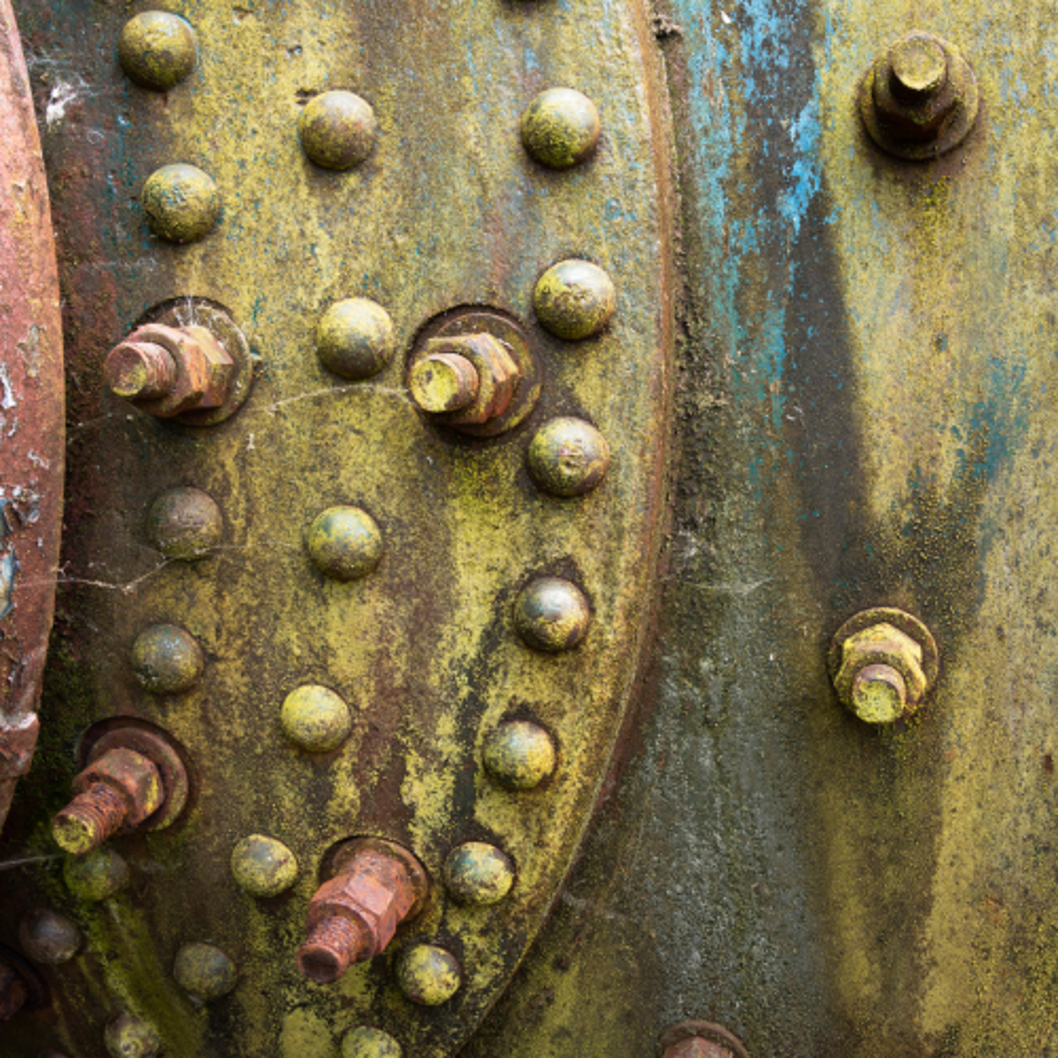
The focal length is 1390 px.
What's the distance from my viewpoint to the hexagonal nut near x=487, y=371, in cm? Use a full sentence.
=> Measured from the camera, the hexagonal nut near x=487, y=371 is 49.2 cm away.
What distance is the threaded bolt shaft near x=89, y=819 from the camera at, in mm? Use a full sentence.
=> In camera coordinates, the threaded bolt shaft near x=89, y=819 has a depth of 508 mm.
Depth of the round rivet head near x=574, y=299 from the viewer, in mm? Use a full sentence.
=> Along the camera's viewing axis, the round rivet head near x=574, y=299 is 510 mm out.
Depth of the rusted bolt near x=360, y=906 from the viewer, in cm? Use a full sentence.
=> From the viewpoint of this photo, the rusted bolt near x=360, y=906 is 50.0 cm away.
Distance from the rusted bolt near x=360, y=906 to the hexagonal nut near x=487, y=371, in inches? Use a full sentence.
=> The distance of the hexagonal nut near x=487, y=371 from the rusted bolt near x=360, y=906 is about 7.8 in.
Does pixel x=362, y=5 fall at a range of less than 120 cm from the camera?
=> yes
